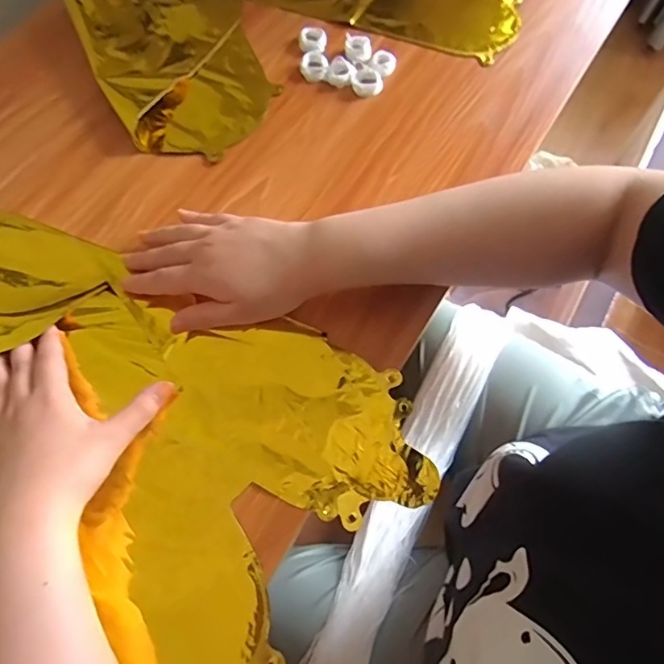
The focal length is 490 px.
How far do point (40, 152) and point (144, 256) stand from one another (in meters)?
0.188

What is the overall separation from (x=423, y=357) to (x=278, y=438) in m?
0.309

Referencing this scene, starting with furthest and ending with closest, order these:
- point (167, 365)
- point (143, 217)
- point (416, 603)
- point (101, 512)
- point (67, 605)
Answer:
point (416, 603) > point (143, 217) > point (167, 365) > point (101, 512) > point (67, 605)

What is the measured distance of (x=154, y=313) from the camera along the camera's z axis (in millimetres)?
404

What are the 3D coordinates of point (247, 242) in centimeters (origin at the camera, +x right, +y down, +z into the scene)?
(-6.3, -6.7, 37.2)

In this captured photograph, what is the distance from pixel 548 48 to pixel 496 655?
570mm

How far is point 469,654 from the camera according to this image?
286mm

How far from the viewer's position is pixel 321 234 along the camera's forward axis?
1.206ft

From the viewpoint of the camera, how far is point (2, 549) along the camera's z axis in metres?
0.287

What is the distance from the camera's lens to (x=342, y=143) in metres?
0.489

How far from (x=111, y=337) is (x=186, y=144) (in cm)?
20.7

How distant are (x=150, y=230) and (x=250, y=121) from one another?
0.162 meters

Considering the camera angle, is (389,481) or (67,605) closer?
(67,605)

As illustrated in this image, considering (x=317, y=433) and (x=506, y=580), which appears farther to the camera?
(x=317, y=433)

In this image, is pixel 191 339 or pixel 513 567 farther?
pixel 191 339

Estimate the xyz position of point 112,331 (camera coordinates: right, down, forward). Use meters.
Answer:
(-0.179, 0.000, 0.403)

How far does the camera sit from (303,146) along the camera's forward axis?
0.482 metres

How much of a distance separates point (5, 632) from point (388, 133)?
48.8 cm

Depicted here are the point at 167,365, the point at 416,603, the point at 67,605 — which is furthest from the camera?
the point at 416,603

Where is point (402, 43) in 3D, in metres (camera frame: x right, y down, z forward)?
(0.077, -0.314, 0.537)

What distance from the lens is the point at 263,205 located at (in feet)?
1.507

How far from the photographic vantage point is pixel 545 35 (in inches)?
21.38

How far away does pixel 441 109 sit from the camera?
50.4 centimetres
